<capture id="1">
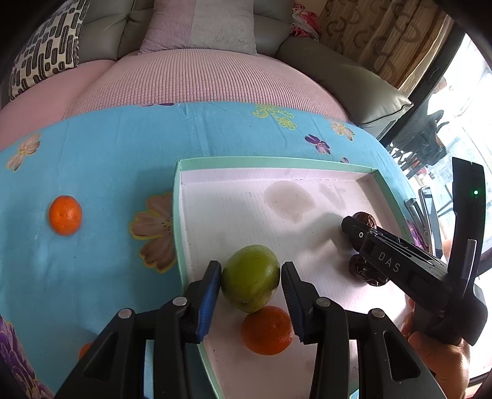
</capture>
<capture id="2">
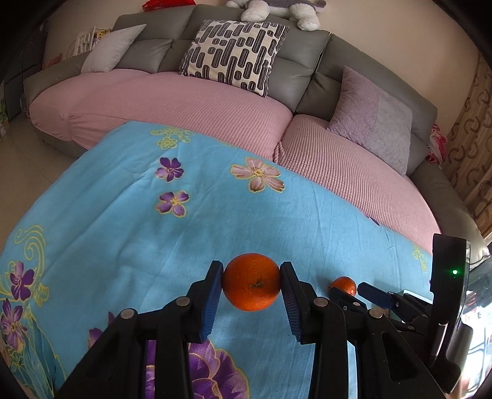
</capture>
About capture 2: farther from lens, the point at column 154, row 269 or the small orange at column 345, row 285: The small orange at column 345, row 285.
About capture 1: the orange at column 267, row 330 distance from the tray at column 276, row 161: 15.1 cm.
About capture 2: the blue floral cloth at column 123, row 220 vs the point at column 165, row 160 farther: The point at column 165, row 160.
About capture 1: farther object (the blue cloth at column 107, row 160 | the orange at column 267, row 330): The blue cloth.
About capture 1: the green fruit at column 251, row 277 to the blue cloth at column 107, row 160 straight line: 18.9 cm.
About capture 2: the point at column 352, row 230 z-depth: 28.2 cm.
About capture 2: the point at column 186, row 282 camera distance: 16.7 cm.
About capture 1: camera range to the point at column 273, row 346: 9.5 cm.
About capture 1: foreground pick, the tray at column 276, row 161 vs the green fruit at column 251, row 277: The green fruit.
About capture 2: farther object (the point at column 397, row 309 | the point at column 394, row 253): The point at column 394, row 253.
